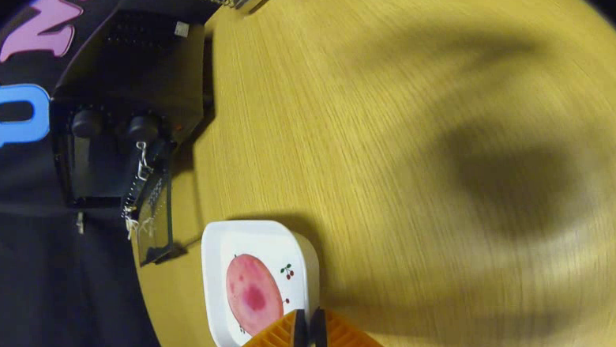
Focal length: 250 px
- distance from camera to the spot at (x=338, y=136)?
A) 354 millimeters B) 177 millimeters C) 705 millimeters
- B
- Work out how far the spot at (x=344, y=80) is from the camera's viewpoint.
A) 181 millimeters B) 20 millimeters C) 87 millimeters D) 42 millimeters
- A
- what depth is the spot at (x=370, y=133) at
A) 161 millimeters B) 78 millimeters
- A
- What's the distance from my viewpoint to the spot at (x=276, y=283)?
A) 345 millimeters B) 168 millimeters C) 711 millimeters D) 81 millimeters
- B
